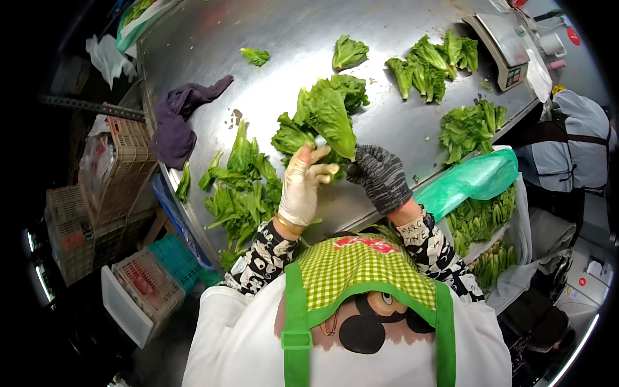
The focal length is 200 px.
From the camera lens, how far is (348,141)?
0.304 meters

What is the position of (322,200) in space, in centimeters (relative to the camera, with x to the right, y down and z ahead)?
(0.5, 1.0, 46.5)

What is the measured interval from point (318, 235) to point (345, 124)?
284mm

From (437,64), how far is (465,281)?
50.5 cm

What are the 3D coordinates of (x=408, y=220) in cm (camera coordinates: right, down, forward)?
(14.2, 3.9, 29.7)

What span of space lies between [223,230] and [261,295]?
0.279 m

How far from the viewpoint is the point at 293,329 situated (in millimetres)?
167

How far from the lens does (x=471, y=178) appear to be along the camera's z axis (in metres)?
0.372

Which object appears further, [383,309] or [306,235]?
[306,235]

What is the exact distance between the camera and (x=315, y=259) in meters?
0.302

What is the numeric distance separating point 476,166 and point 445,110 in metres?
0.182

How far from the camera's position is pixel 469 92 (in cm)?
41.6

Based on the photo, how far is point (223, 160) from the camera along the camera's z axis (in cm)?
44.7

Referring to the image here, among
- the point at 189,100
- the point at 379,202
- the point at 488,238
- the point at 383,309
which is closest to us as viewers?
the point at 383,309

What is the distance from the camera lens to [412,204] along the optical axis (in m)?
0.291

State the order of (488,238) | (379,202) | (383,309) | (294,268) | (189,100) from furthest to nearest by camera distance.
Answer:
(488,238), (189,100), (379,202), (294,268), (383,309)

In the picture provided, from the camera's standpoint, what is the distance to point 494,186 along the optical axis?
35.9cm

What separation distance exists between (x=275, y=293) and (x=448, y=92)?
636 millimetres

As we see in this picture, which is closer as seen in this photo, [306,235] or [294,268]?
[294,268]

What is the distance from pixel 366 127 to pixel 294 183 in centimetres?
25.4

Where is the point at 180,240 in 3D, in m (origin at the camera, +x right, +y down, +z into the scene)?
(-1.074, 0.340, 1.205)

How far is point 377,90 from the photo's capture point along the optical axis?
42.8cm

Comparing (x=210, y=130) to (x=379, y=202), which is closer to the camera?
(x=379, y=202)
